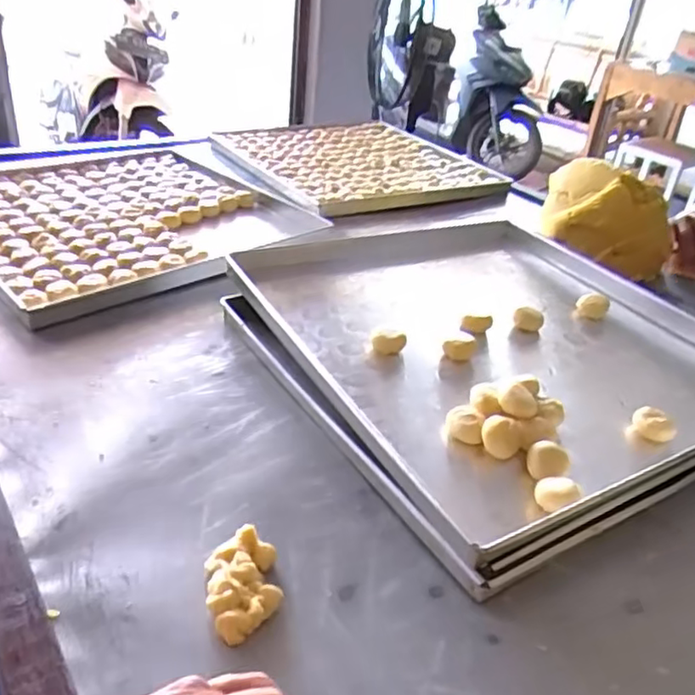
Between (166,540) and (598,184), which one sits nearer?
(166,540)

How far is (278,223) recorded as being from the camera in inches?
43.66

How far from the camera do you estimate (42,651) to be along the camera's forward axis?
1.409ft

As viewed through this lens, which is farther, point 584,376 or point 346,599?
point 584,376

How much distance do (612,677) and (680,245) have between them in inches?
33.72

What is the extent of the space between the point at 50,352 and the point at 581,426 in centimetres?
60.3

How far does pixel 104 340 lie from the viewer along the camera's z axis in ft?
2.556

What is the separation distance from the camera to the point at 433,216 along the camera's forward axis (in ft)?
4.241

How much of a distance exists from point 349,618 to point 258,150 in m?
1.194

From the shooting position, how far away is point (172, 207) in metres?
1.090

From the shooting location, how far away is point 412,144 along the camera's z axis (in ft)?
5.018

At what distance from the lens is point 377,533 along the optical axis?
0.553 meters

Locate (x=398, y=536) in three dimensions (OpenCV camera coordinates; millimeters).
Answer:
(45, 164, 552)

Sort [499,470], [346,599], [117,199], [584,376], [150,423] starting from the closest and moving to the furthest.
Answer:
[346,599] → [499,470] → [150,423] → [584,376] → [117,199]

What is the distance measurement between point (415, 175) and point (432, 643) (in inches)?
43.42

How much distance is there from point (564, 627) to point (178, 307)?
1.967ft

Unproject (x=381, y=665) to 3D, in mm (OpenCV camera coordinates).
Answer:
(24, 226, 452)

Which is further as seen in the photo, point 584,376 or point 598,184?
point 598,184

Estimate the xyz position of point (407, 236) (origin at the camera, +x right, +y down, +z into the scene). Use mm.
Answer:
(89, -166, 951)

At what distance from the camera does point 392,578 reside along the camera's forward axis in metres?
0.513

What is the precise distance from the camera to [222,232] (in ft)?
3.482

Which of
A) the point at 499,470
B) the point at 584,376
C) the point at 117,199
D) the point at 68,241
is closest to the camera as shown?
the point at 499,470

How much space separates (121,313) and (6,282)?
0.491 feet
